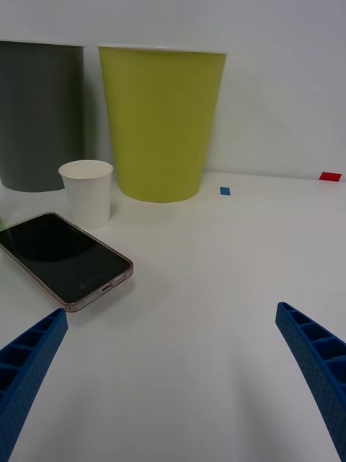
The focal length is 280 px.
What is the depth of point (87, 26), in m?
0.505
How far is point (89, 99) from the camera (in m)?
0.561
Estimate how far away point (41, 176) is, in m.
0.493
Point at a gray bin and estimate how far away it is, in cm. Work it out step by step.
Location: (35, 115)
Edges: (42, 44), (42, 191)
Size in the image = 191 - 44 = 147 px
Physical size: about 22.8 cm
Depth = focal length * physical size / size in the image = 280 * 22.8 / 147 = 43.4 cm
